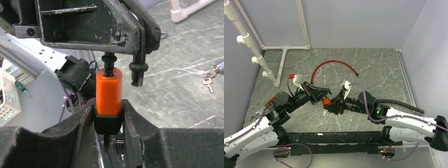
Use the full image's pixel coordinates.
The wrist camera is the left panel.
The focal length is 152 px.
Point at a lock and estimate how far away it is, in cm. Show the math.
Position in the image: (109, 90)
Edges: (95, 102), (122, 102)
Size in the image = 122 - 95 = 27 px
True size ≈ 2.0 cm
Depth = focal length * true size / size in the image = 152 * 2.0 / 27 = 11.3 cm
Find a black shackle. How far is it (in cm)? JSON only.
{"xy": [138, 70], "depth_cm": 8.2}
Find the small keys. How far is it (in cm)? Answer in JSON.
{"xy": [208, 82], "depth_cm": 37.5}
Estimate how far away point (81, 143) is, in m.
0.075
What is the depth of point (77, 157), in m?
0.069
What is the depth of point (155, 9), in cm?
63.3
